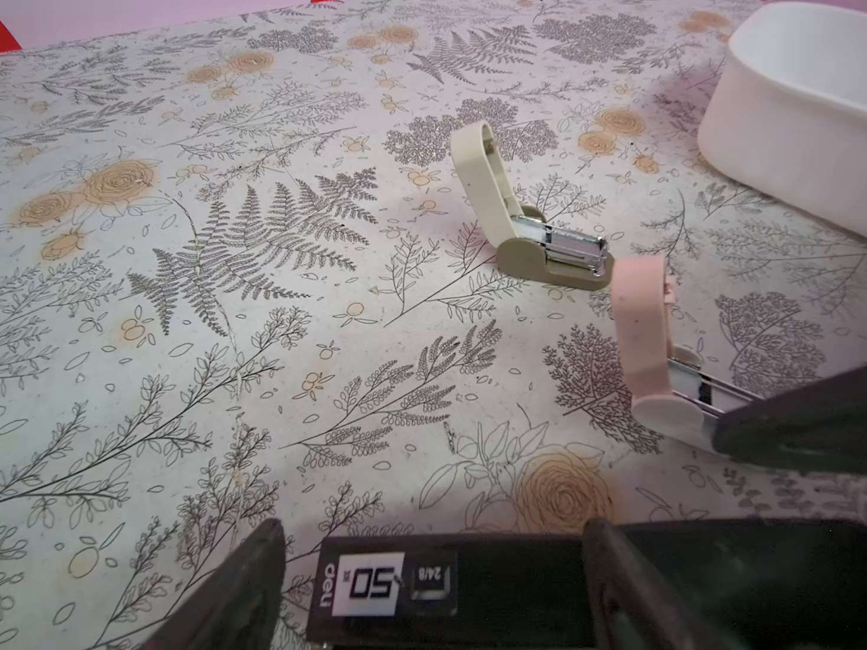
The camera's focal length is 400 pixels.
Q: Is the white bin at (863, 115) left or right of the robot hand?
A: right
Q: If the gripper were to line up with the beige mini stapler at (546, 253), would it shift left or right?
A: right
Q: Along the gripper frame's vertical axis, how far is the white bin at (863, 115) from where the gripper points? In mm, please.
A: 80 mm up
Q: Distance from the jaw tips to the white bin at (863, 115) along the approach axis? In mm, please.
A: 166 mm
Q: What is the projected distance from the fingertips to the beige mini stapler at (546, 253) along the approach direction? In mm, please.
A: 143 mm
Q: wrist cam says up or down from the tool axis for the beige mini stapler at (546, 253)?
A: up
